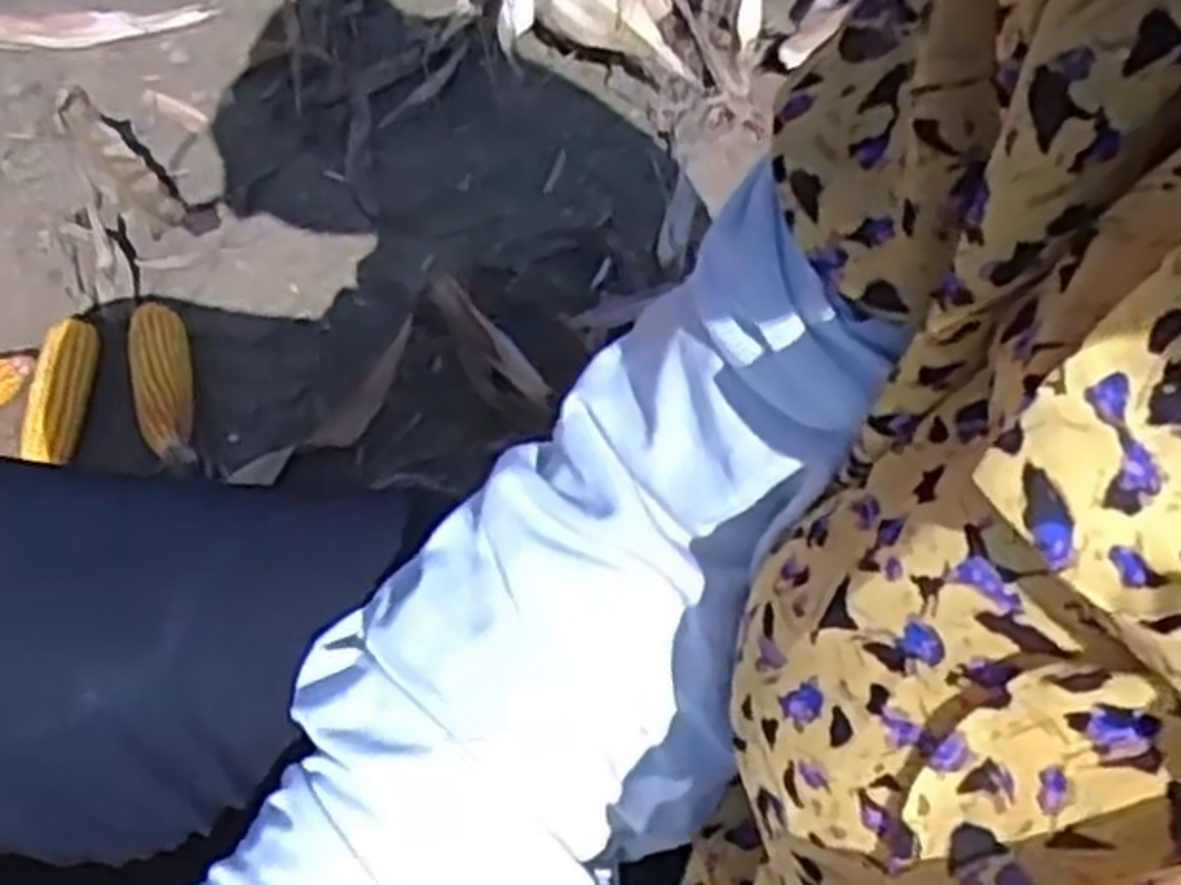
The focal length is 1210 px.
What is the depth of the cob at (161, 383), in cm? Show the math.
Edges: (154, 301), (171, 466)
True span ≈ 13.7 cm
Span in the image = sqrt((171 - 154)^2 + (466 - 301)^2) = 166 px
Distance = focal length * true span / span in the image = 1210 * 13.7 / 166 = 99.9 cm
